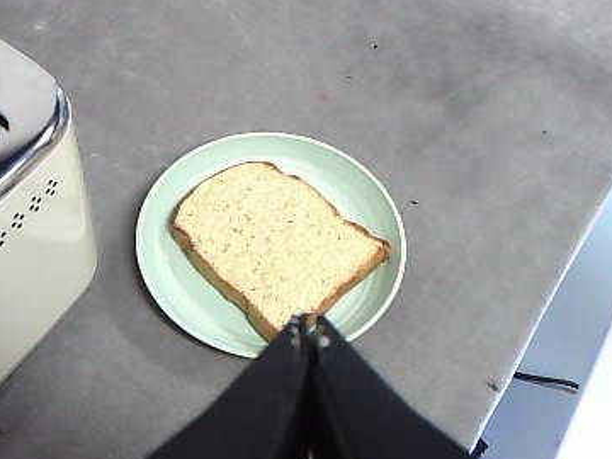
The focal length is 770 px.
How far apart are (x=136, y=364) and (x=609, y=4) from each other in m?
0.62

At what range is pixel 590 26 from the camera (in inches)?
31.09

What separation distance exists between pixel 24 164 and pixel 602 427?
1.352 feet

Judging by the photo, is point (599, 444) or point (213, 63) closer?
point (599, 444)

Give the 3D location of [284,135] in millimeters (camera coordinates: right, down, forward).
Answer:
(-18, -80, 652)

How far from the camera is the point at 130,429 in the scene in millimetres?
505

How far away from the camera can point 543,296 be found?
59.8 centimetres

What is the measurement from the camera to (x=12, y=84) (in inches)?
16.47

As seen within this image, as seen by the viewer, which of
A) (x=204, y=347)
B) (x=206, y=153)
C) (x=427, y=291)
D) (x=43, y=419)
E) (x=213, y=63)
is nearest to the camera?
(x=43, y=419)

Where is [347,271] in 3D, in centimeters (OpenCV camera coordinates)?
(3.1, 3.1, 57.5)

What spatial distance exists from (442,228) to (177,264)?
0.702 ft

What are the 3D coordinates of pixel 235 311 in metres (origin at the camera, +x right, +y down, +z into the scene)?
(-0.050, 0.059, 0.555)

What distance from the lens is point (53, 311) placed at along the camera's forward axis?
0.51 meters

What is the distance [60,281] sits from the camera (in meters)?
0.49

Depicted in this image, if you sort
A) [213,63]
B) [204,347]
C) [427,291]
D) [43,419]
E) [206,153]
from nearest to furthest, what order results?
[43,419], [204,347], [427,291], [206,153], [213,63]

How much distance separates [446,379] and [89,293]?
26.1cm

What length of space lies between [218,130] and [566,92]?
0.34m

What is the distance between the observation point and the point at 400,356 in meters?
0.56

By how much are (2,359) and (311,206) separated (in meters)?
0.25

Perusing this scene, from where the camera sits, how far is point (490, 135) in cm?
68.9

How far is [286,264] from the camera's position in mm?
570

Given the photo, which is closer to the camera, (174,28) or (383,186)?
(383,186)

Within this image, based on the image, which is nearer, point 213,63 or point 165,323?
point 165,323
